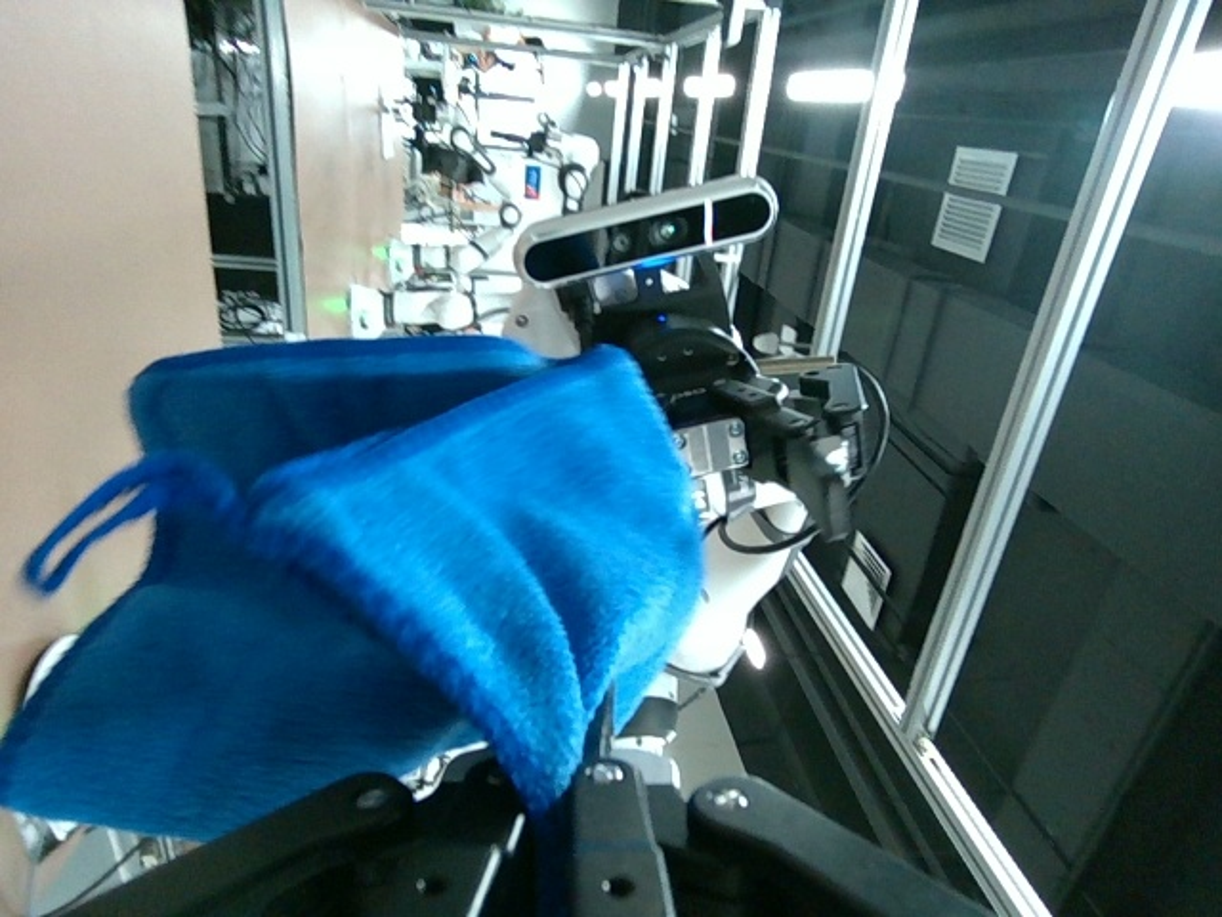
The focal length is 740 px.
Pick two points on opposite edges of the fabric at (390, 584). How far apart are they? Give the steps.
Actual span ≈ 11.3 cm
Endpoints: (126, 595), (699, 573)
Span in the image = √((699 − 126)² + (595 − 573)²) = 573 px
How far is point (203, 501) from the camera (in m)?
0.133
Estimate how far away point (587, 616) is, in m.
0.127
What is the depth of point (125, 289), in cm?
96.7
